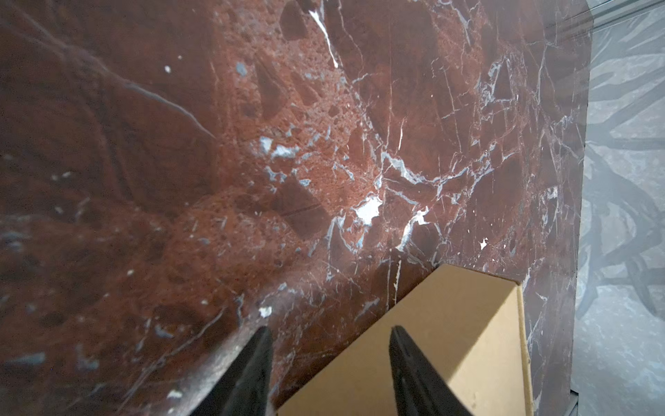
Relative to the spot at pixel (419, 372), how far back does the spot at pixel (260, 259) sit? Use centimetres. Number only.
3.9
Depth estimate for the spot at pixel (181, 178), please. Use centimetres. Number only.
8.9
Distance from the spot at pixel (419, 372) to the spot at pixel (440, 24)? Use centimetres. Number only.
21.5
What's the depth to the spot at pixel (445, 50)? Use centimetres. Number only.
18.2
